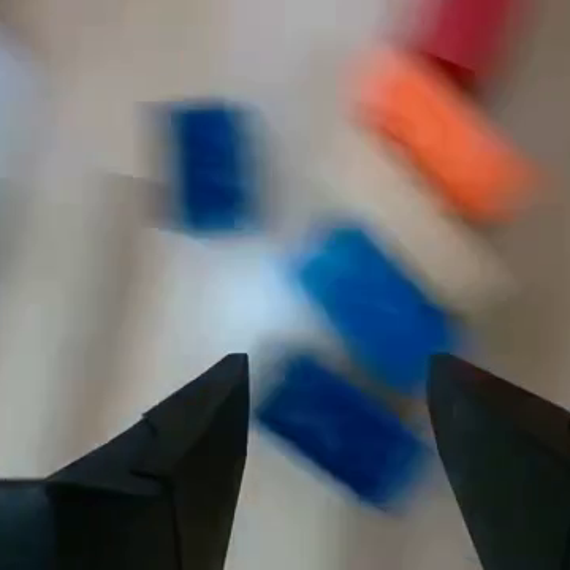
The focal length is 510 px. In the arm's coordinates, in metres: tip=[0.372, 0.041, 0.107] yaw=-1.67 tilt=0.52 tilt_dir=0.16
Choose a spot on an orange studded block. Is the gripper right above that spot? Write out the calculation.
Orange studded block: pixel (417, 110)
Where the gripper would land: (350, 375)
Offset right in the picture ≈ 0.025 m
Offset up in the picture ≈ 0.089 m
Picture right, in the arm's axes = (cos(yaw), sin(yaw)) = (cos(-1.67), sin(-1.67)) = (-0.099, -0.995)
Picture up, in the arm's axes = (-sin(yaw), cos(yaw)) = (0.995, -0.099)
Move = offset right * picture right + offset up * picture up = 0.025 * (-0.099, -0.995) + 0.089 * (0.995, -0.099) = (0.086, -0.034) m
New position = tip + move = (0.372, 0.041) + (0.086, -0.034) = (0.458, 0.007) m
Distance to move = sqrt(0.086^2 + (-0.034)^2) = 0.092 m
Lined up (within 0.02 m)? 0.092 >= 0.02, so no
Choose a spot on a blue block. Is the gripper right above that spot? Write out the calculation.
Blue block: pixel (345, 433)
Where the gripper would land: (350, 375)
Offset right in the picture ≈ -0.002 m
Offset up in the picture ≈ -0.020 m
Picture right, in the arm's axes = (cos(yaw), sin(yaw)) = (cos(-1.67), sin(-1.67)) = (-0.099, -0.995)
Picture up, in the arm's axes = (-sin(yaw), cos(yaw)) = (0.995, -0.099)
Move = offset right * picture right + offset up * picture up = -0.002 * (-0.099, -0.995) + (-0.020) * (0.995, -0.099) = (-0.020, 0.004) m
New position = tip + move = (0.372, 0.041) + (-0.020, 0.004) = (0.352, 0.045) m
Distance to move = sqrt((-0.020)^2 + 0.004^2) = 0.02040 m
Lined up (within 0.02 m)? 0.02040 >= 0.02, so no
